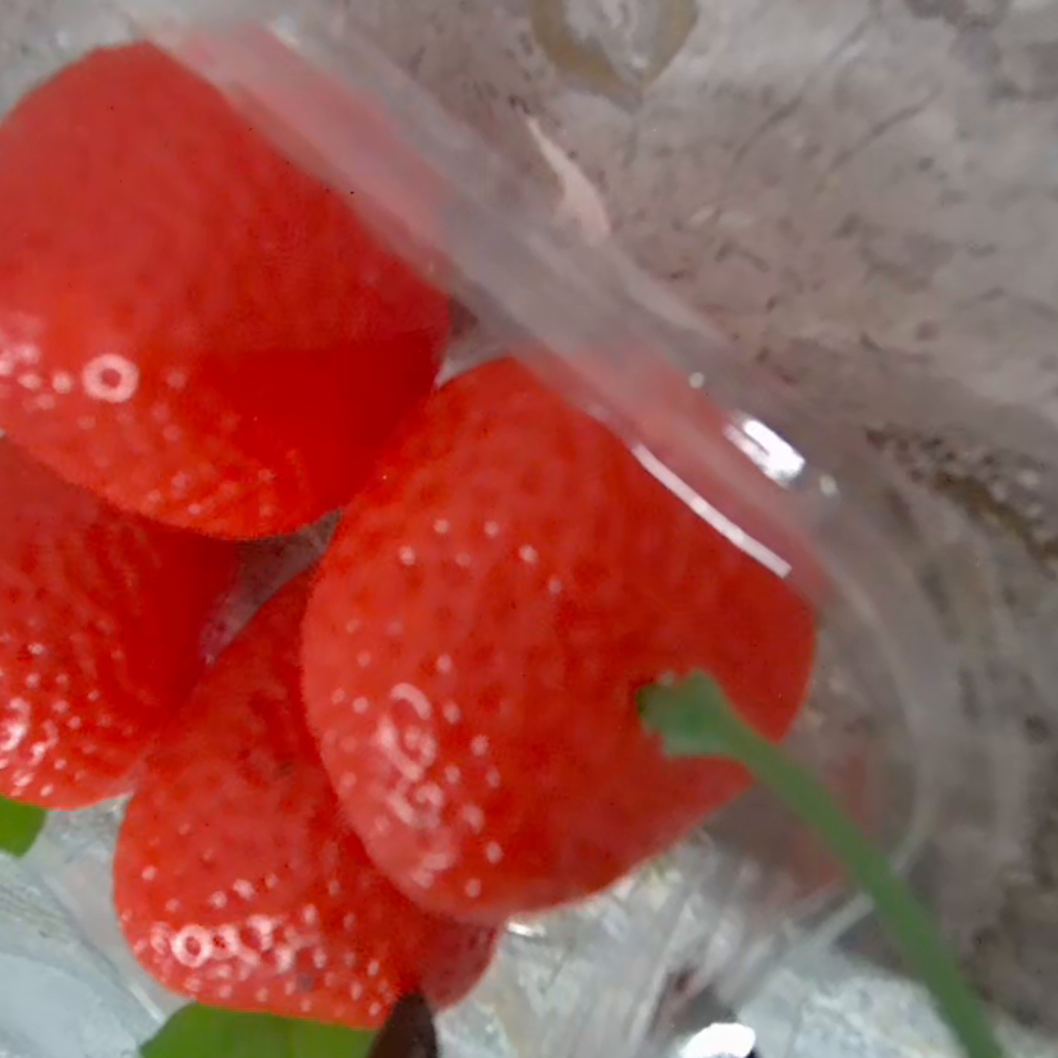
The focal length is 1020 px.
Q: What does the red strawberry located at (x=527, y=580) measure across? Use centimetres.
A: 3.7 cm
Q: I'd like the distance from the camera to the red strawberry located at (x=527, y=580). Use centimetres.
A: 7.8 cm
